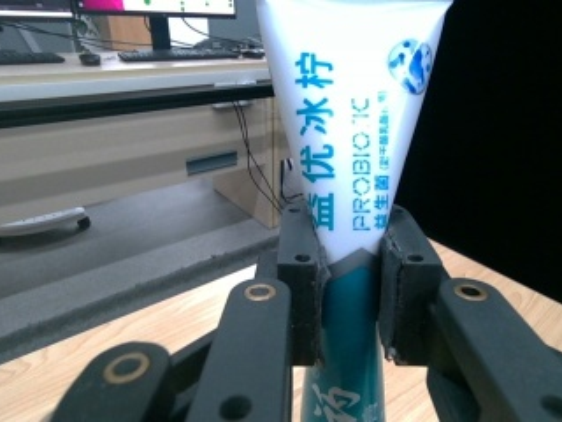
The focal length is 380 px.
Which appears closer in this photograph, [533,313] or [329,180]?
[329,180]

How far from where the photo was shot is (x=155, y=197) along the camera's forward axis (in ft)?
6.693

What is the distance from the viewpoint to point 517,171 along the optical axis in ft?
1.699

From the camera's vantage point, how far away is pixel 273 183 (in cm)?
168.0

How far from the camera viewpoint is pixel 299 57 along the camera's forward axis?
0.078 metres

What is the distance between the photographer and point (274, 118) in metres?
1.549

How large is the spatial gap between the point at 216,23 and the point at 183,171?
0.954 metres

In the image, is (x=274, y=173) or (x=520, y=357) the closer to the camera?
(x=520, y=357)

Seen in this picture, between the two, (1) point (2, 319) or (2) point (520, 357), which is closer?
(2) point (520, 357)

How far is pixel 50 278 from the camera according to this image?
1.431m

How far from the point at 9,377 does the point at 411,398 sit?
0.354 m

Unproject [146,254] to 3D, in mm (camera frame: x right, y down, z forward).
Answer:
(-537, 173, 1567)

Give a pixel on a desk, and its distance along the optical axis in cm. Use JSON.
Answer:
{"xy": [64, 166], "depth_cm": 119.8}

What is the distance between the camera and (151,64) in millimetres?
1309

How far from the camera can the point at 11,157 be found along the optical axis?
43.68 inches

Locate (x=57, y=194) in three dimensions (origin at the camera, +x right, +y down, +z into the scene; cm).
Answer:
(-69.0, -5.1, 121.7)

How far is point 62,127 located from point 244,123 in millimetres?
611

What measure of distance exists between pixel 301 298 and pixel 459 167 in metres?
0.581
